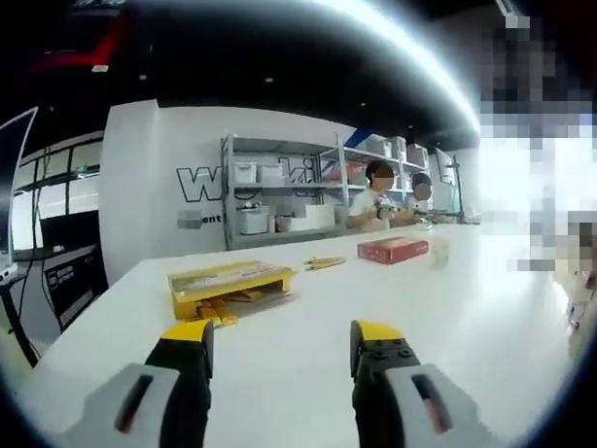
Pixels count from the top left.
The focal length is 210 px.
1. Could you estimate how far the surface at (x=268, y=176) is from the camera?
90.8 inches.
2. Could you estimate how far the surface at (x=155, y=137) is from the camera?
78.8 inches.
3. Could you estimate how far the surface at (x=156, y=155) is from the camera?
79.9 inches.
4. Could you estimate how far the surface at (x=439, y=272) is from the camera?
17.5 inches.
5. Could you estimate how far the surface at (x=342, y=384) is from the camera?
6.3 inches.
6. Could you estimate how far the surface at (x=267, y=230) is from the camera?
90.3 inches.
